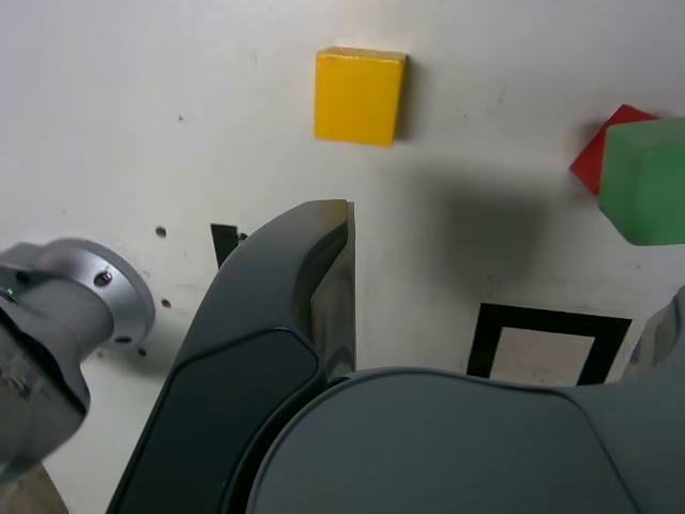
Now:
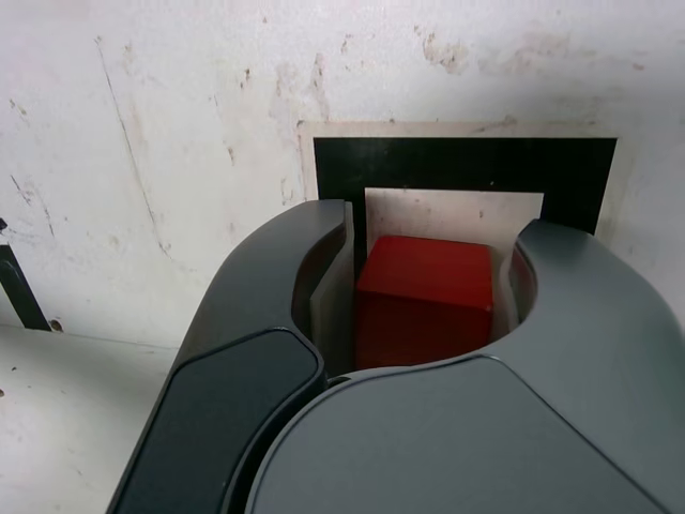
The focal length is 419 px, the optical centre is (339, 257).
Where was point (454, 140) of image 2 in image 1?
[563, 311]
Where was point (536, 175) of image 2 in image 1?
[601, 328]
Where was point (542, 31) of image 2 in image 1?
[615, 275]
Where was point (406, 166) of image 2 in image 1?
[535, 319]
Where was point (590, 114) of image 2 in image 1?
[630, 308]
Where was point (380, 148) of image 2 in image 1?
[524, 310]
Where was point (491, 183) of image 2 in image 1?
[578, 330]
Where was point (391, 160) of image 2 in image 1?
[528, 315]
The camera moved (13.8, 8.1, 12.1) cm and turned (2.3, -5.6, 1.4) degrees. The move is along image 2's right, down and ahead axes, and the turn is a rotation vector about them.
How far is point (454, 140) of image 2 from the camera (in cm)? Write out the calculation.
Match in image 1: (563, 311)
Lens distortion: small
Corrected for the turn = (563, 311) rotated by (-2.3, 5.6, -1.4) degrees = (622, 326)
Shift in y = 326 − 140 = 186 px
Pixels from centre = 326 − 257 = 69 px
Depth = (focal length × move down − pixels from centre × move ahead) ÷ shift = (419 × 8.1 − 69 × 12.1) ÷ 186 = (3393.9 − 834.9) ÷ 186 = 2559 ÷ 186 = 13.8 cm
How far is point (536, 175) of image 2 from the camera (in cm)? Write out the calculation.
Match in image 1: (601, 328)
Lens distortion: small
Corrected for the turn = (601, 328) rotated by (-2.3, 5.6, -1.4) degrees = (666, 344)
Shift in y = 344 − 175 = 169 px
Pixels from centre = 344 − 257 = 87 px
Depth = (focal length × move down − pixels from centre × move ahead) ÷ shift = (419 × 8.1 − 87 × 12.1) ÷ 169 = (3393.9 − 1052.7) ÷ 169 = 2341.2 ÷ 169 = 13.9 cm
